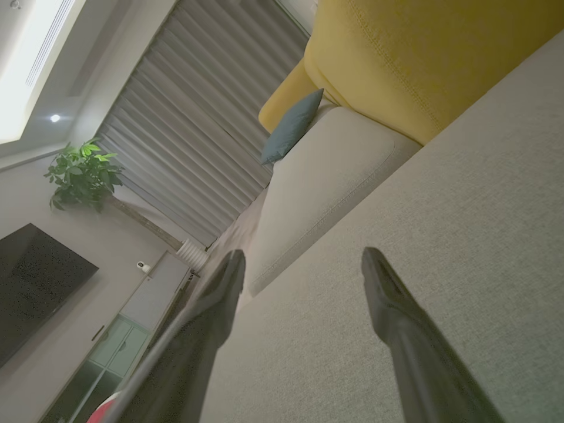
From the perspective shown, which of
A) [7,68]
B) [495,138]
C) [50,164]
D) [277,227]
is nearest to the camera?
[495,138]

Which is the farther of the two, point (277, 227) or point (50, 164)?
point (50, 164)

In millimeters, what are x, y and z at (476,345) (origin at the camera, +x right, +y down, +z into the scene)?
(125, 86, 170)

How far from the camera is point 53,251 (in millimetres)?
2677

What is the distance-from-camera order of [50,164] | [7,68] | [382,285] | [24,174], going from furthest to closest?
[50,164], [24,174], [7,68], [382,285]

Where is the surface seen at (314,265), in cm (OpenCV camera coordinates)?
(4.8, 8.0, 42.2)

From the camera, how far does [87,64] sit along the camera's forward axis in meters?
3.358

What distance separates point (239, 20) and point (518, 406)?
3948mm

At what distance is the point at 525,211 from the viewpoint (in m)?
0.205

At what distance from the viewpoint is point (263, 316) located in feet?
1.438

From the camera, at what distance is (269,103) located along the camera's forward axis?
2.899 meters

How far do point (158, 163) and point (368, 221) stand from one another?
4.092 meters

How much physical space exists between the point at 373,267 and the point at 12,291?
3030mm

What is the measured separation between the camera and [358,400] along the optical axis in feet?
0.687

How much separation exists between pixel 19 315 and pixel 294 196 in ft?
8.139

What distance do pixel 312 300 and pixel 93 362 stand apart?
2.350 m

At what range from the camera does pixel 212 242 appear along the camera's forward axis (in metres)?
4.415

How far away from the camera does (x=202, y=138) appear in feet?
12.673

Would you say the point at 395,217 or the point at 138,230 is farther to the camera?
the point at 138,230

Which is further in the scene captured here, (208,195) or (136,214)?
(208,195)

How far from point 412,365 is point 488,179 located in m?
0.261

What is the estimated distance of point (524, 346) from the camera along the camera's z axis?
149 millimetres

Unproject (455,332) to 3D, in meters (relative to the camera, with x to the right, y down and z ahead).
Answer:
(0.119, 0.084, 0.185)
